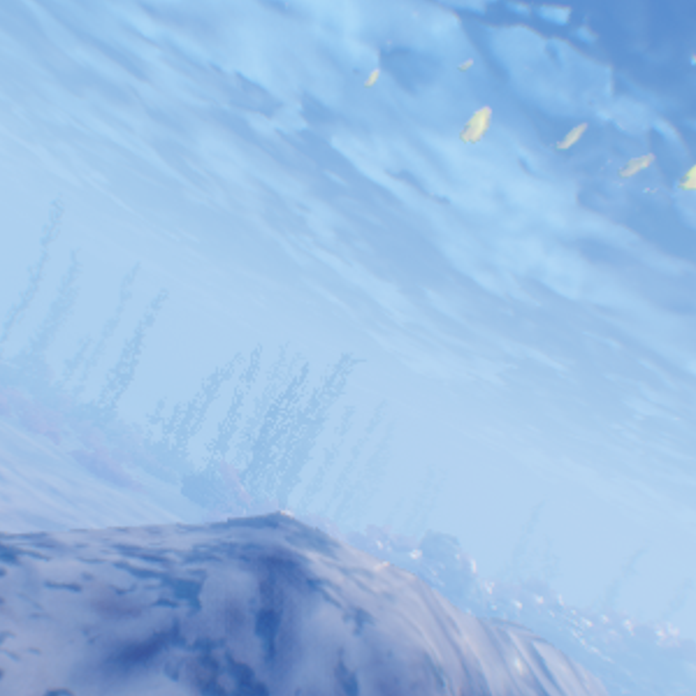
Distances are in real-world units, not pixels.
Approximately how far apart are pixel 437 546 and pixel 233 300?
4339 centimetres

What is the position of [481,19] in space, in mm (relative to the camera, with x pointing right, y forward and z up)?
(2368, 15495, 6103)

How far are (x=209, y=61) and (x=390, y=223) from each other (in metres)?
8.89

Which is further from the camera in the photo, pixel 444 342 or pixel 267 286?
pixel 267 286

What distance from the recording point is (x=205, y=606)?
173 inches

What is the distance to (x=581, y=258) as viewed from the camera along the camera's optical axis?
23.5m

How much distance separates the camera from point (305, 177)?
92.2ft

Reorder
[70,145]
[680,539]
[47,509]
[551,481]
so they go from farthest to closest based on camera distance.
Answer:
[551,481] → [680,539] → [70,145] → [47,509]

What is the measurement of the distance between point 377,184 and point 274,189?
685cm

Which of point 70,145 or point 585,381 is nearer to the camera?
point 585,381

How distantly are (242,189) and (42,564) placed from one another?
3013 centimetres

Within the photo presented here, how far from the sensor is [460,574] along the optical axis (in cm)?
2535

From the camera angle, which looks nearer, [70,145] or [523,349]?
[523,349]

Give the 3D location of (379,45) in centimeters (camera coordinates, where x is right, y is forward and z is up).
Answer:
(54, 1788, 666)

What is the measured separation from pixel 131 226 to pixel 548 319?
3632 centimetres

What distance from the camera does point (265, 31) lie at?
19607 mm

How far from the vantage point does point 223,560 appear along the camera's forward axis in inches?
192

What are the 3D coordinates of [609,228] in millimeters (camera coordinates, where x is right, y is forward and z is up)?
(6541, 20946, 2918)

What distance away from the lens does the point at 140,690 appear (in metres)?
3.73

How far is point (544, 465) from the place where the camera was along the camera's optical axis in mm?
66893

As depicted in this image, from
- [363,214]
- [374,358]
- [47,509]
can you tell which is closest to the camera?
[47,509]

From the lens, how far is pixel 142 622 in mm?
4111

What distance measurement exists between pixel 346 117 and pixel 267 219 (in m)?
14.3
